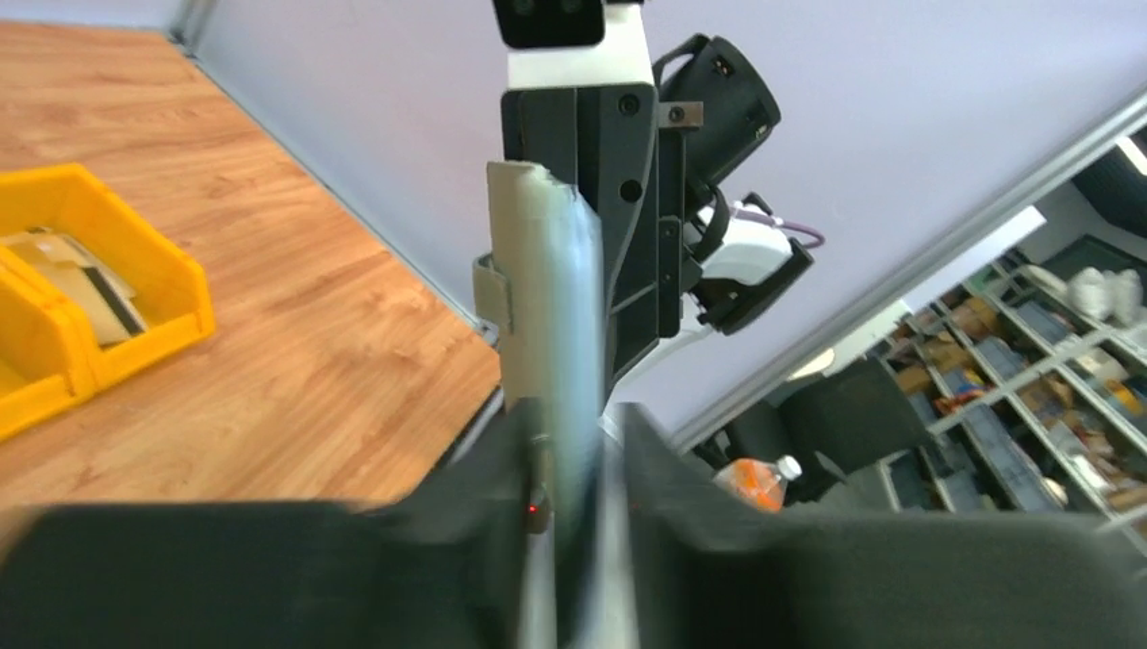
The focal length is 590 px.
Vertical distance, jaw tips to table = 43.3 cm
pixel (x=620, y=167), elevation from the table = 46.3 cm
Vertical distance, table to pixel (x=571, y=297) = 45.8 cm
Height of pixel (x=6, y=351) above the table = 1.7 cm
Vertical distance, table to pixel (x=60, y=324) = 7.7 cm
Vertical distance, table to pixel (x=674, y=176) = 46.8 cm
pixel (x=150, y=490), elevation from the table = 0.0 cm
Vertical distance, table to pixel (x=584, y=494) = 43.7 cm
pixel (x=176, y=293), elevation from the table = 4.6 cm
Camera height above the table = 51.1 cm
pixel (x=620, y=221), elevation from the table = 45.3 cm
